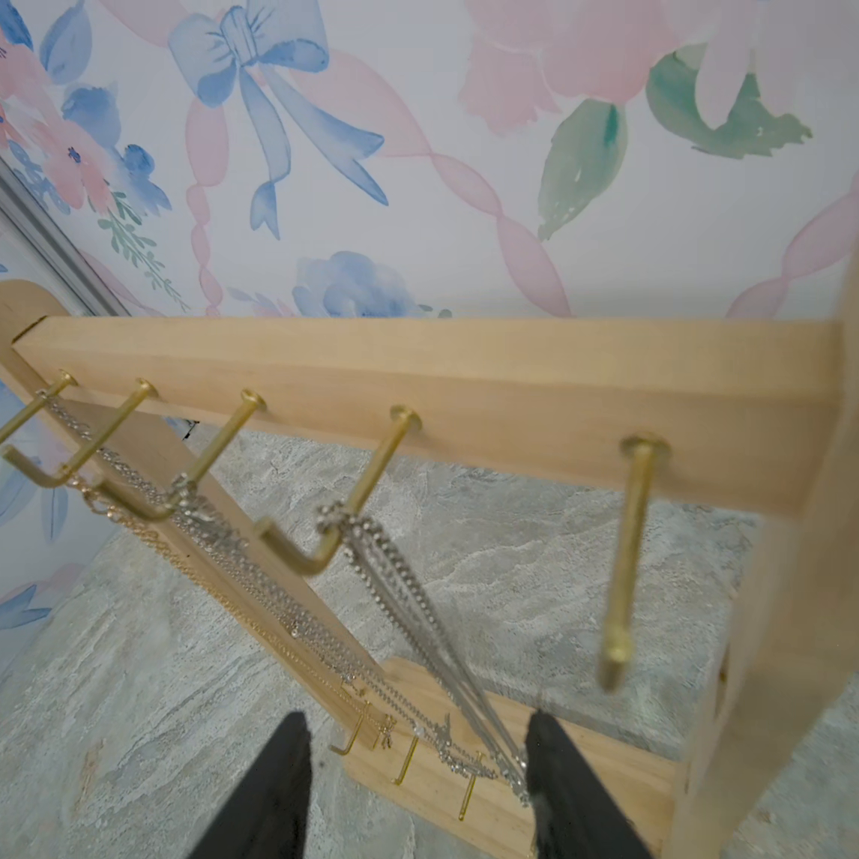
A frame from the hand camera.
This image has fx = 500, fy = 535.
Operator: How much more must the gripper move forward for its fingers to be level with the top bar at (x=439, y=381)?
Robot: Approximately 1.5 cm.
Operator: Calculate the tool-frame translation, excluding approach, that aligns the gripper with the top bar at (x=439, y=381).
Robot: Right: 0.1 cm, up: 6.1 cm.
